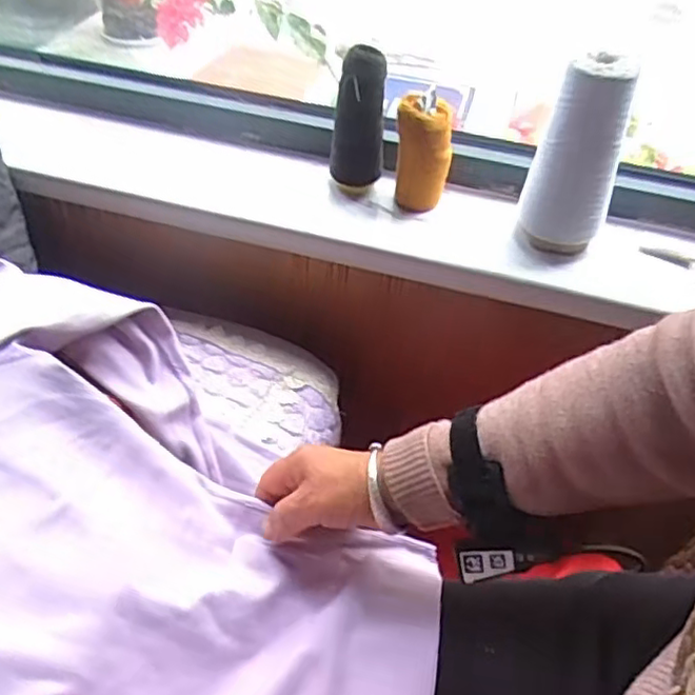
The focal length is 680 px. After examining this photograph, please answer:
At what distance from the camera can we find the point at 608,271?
69.1cm

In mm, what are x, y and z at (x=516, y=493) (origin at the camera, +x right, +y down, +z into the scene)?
(107, 93, 430)

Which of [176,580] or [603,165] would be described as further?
[603,165]

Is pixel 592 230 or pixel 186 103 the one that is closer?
pixel 592 230

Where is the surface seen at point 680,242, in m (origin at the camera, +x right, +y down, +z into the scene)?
(0.356, -0.112, 0.723)

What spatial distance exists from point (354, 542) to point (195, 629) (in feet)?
0.50

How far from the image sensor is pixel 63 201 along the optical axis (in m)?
0.79

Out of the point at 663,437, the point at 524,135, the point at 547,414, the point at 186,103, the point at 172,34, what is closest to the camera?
the point at 663,437

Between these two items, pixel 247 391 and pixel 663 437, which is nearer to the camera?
pixel 663 437

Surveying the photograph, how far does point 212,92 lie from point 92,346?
1.380 ft

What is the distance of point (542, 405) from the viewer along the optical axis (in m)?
0.42

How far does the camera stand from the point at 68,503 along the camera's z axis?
43.3 cm

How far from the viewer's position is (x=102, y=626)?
1.331 feet

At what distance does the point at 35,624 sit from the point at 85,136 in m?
0.67

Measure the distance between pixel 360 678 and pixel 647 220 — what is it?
55.6 cm

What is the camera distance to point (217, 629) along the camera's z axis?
459 mm

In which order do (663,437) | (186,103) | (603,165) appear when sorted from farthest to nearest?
(186,103) > (603,165) > (663,437)

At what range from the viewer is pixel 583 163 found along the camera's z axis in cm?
65.8

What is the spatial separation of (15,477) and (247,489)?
22.3 centimetres

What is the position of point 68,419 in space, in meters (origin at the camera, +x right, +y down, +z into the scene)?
(-0.190, 0.049, 0.463)

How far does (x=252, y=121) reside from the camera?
81.4cm

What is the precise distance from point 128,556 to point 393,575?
8.13 inches

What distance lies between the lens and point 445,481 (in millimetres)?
449
